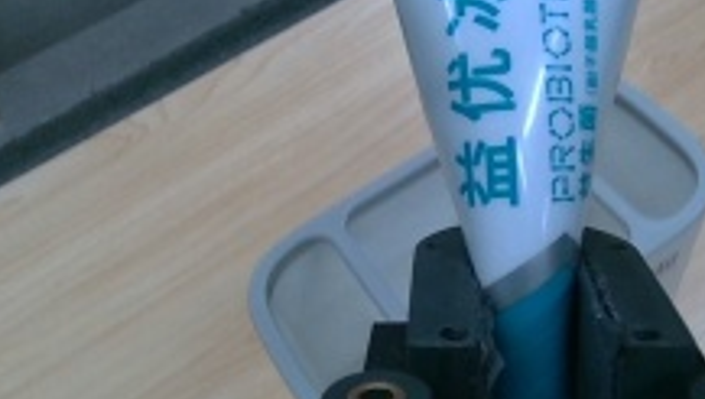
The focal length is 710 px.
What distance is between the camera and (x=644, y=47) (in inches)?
15.72

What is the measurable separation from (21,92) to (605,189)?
1511mm

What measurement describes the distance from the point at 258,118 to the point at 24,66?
1.308 metres

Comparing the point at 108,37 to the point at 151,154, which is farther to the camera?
the point at 108,37

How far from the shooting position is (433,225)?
256mm

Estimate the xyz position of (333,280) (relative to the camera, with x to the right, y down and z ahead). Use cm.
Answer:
(-0.6, 2.7, 23.2)

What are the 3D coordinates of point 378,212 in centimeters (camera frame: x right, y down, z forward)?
(1.0, 0.5, 24.4)

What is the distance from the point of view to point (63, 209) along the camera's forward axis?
42.8 cm

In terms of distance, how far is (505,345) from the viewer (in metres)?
0.088

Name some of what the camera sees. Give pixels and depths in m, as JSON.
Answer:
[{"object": "white-and-teal toothpaste tube", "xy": [524, 102], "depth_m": 0.081}]

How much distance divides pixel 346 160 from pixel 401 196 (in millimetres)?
159

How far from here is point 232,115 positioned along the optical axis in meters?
0.443

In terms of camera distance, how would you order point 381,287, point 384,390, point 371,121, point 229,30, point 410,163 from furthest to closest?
point 229,30, point 371,121, point 410,163, point 381,287, point 384,390

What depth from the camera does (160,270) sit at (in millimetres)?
386

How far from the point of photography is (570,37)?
81 millimetres

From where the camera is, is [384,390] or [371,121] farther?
[371,121]

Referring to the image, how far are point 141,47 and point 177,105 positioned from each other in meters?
1.140

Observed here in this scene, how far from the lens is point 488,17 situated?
0.082 m
